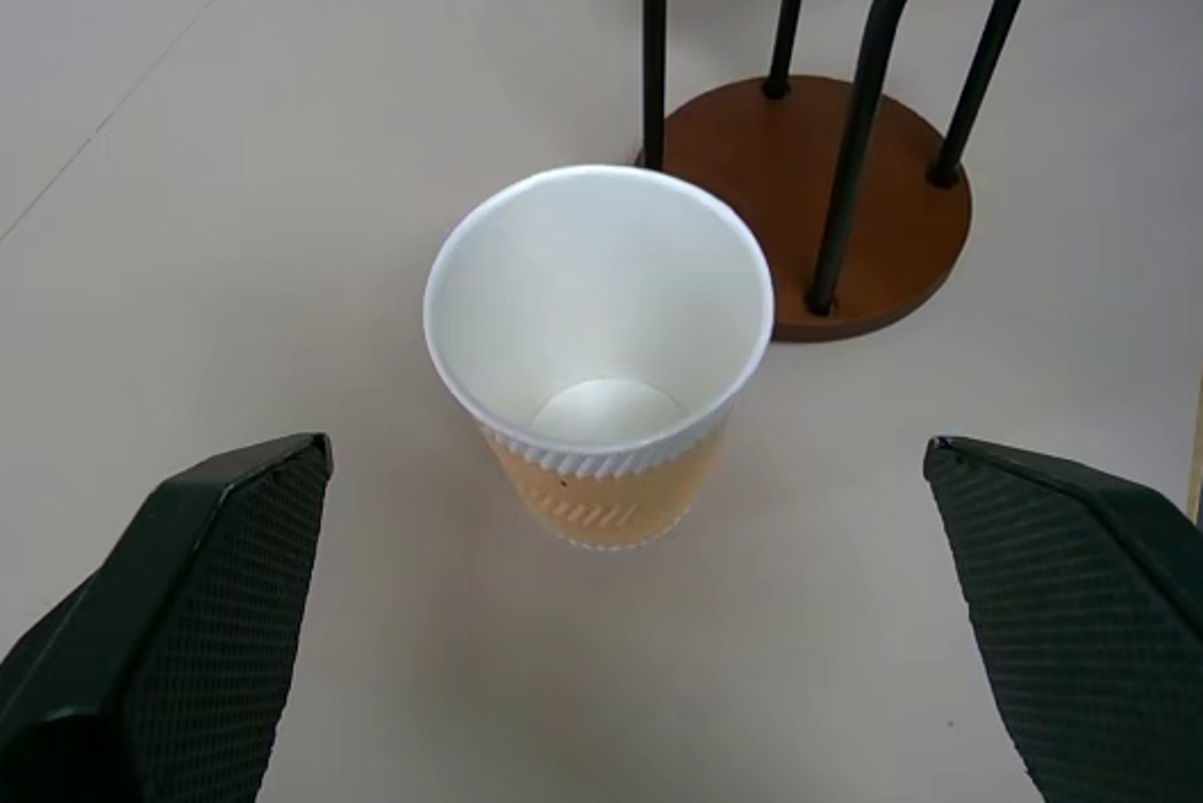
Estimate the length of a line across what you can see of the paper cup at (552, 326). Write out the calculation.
Real span ≈ 6.8 cm
Edge pixels: (432, 271), (730, 408)
Apparent span = √((730 − 432)² + (408 − 271)²) = 328 px
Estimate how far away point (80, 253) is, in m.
0.317
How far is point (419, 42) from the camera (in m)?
0.360
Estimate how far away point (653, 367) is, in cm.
24.3
